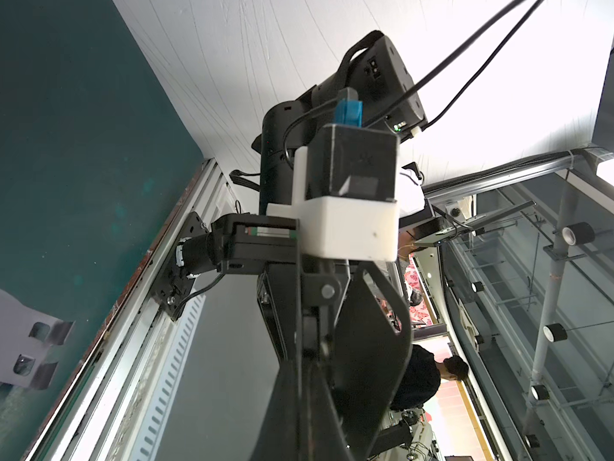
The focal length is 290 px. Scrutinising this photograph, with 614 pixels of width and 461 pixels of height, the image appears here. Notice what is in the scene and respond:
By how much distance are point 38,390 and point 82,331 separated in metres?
0.061

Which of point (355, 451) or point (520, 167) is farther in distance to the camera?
point (520, 167)

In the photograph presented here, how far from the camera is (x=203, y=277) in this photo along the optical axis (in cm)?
54.8

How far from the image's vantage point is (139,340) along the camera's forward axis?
0.394 metres

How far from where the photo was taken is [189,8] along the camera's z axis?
549mm

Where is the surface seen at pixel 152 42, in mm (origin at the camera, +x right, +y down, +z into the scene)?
(-322, -368, 580)

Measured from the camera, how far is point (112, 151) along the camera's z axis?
1.380ft

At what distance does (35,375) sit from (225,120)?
1.851 feet

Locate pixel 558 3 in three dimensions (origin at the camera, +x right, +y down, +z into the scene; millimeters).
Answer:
(499, -423, 557)

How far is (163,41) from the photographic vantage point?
58.1 centimetres

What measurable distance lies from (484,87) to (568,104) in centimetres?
21.7

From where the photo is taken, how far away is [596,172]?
68.8 centimetres

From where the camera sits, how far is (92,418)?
31.6 cm

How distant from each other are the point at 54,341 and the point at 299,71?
59.2cm

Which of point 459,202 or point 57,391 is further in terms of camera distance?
point 459,202

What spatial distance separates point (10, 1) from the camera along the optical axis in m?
0.322

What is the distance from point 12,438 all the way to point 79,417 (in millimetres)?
56

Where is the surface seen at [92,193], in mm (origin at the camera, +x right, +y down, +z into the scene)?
(-281, -46, 374)

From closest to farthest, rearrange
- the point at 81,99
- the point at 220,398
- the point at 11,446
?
the point at 11,446 → the point at 81,99 → the point at 220,398

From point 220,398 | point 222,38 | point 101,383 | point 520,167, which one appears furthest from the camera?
point 520,167

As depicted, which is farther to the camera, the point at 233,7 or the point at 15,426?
the point at 233,7

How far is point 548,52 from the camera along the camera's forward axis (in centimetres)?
60.8

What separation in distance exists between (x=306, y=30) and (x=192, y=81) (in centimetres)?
27.1
